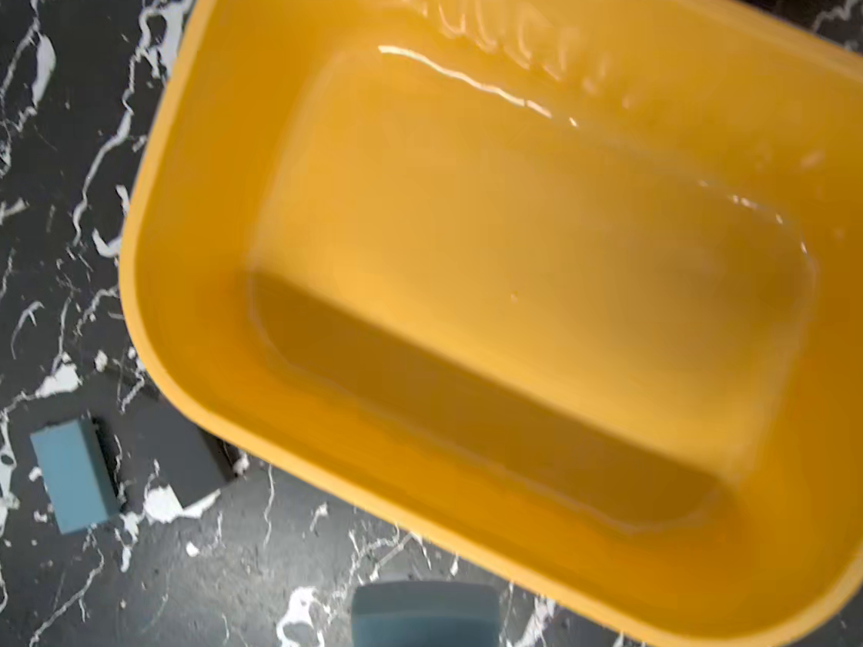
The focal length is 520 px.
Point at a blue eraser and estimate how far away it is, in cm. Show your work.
Position in the image: (68, 449)
Edge pixels: (46, 484), (105, 465)
Apparent span = sqrt((105 - 46)**2 + (484 - 465)**2) = 62 px
Physical span ~ 2.7 cm
Depth = focal length * physical span / apparent span = 520 * 2.7 / 62 = 22.6 cm
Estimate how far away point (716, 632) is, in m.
0.155
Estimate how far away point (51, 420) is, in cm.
23.8
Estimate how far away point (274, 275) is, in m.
0.218
